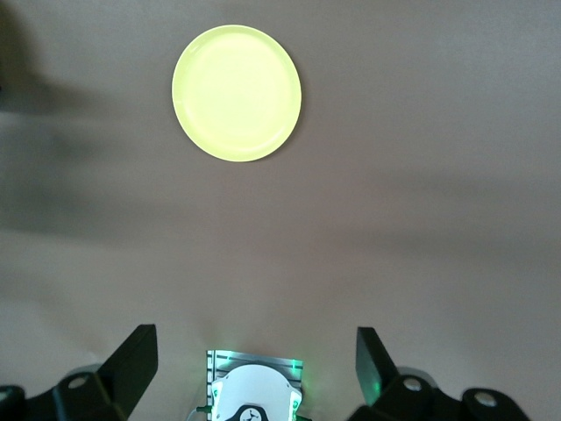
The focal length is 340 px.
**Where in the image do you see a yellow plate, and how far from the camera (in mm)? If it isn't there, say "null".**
x=237, y=93, 490 millimeters

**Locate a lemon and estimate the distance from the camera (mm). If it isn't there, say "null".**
null

